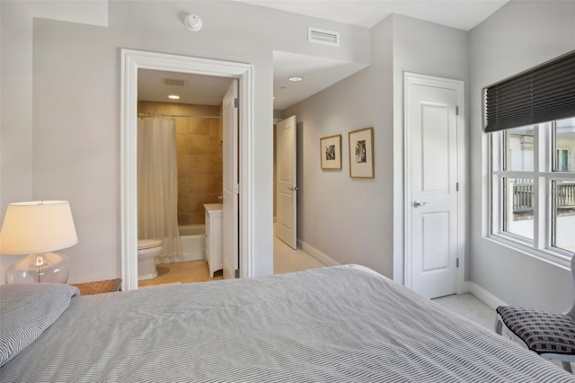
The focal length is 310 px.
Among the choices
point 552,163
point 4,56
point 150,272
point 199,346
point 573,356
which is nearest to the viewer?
point 199,346

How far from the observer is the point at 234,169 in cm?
273

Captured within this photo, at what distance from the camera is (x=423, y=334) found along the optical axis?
105cm

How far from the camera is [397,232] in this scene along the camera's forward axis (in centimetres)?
284

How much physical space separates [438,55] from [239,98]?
197 cm

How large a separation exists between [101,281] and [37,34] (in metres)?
1.73

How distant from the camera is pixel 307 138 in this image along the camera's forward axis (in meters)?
4.65

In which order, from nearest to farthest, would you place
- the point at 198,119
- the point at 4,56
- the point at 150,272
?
1. the point at 4,56
2. the point at 150,272
3. the point at 198,119

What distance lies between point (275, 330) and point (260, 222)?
5.32ft

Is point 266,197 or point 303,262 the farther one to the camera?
point 303,262

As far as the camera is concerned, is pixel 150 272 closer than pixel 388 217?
No

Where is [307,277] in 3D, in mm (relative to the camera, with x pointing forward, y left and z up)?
(1630, -107, -454)

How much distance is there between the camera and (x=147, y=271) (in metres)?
3.57

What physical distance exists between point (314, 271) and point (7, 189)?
1.90m

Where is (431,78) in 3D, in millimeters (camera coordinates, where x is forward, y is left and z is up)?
(2910, -1363, 1066)

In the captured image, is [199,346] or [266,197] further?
[266,197]

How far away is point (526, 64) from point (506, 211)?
50.1 inches

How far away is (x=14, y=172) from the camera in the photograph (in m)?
1.92

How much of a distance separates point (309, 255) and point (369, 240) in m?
1.49

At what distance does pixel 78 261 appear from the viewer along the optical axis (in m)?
2.21

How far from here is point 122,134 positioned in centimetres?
226

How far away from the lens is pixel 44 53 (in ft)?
6.88

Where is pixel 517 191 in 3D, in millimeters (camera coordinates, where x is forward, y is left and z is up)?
(2701, -2022, -4)
